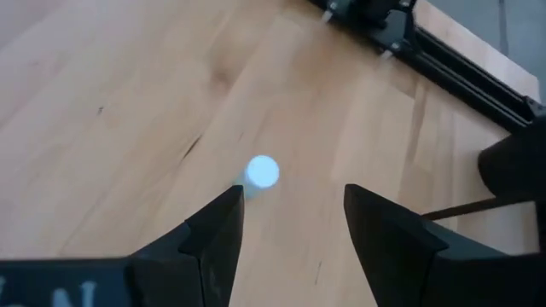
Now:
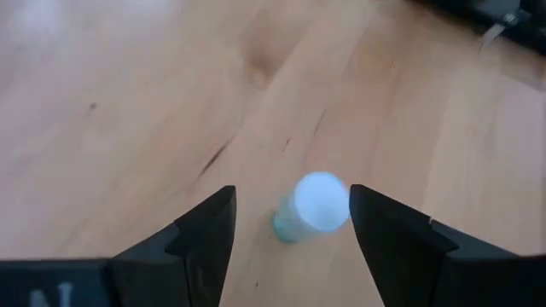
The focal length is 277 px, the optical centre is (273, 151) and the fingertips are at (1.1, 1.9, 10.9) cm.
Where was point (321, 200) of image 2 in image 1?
[264, 172]
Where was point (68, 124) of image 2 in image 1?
[83, 124]
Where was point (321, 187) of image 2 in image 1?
[263, 165]
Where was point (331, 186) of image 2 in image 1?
[269, 164]
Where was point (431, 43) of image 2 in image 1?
[344, 59]
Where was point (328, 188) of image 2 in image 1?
[267, 166]
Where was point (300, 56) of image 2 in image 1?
[251, 70]
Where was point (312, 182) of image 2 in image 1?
[258, 162]
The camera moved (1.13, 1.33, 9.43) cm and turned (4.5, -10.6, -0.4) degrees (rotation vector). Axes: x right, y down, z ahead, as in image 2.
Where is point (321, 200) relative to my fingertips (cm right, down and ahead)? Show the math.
In image 1: (264, 172)
Lens distortion: small
Corrected for the turn = (264, 172) rotated by (-4.5, 10.6, 0.4) degrees = (316, 195)
Shift in x = 316 - 321 = -5 px, too small to triangulate
Estimated depth ≈ 12.4 cm
Right of the camera = (x - centre x) × depth / focal length = (321 - 273) × 12.4 / 277 = 2.1 cm
Down from the camera = (y - centre y) × depth / focal length = (200 - 151) × 12.4 / 277 = 2.2 cm
Offset = (right, down, depth) - fingertips = (2.1, 2.2, 12.4) - (1.1, 1.9, 10.9) = (1.0, 0.3, 1.5) cm
Between the fingers? maybe
